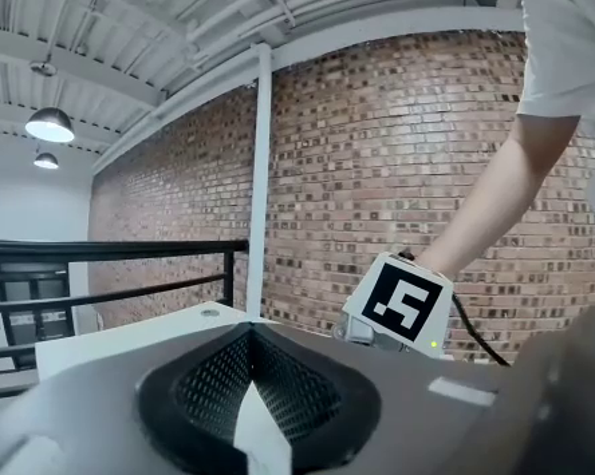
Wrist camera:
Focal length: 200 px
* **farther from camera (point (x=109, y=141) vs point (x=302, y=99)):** Point (x=109, y=141)
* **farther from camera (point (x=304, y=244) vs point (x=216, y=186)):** Point (x=216, y=186)
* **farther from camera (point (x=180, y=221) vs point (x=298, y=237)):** Point (x=180, y=221)
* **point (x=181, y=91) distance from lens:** 1.6m
